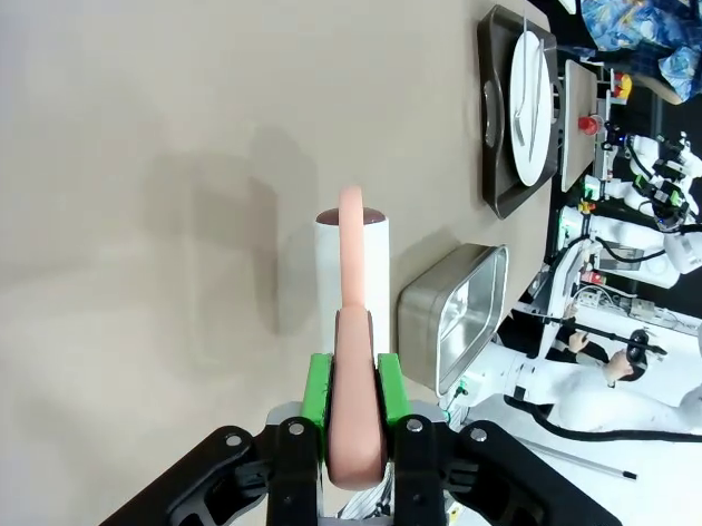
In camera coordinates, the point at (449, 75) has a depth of 0.39 m.
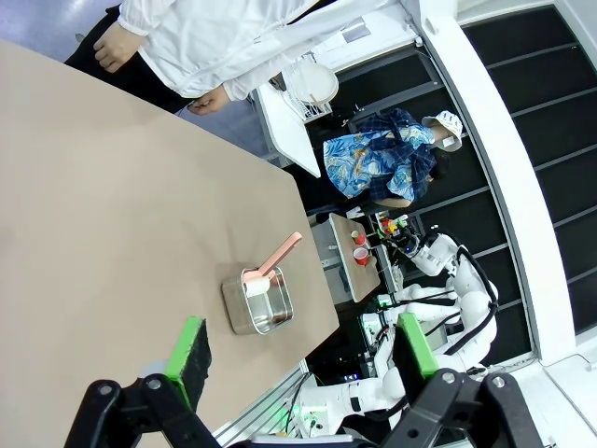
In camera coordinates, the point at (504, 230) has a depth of 3.76 m.
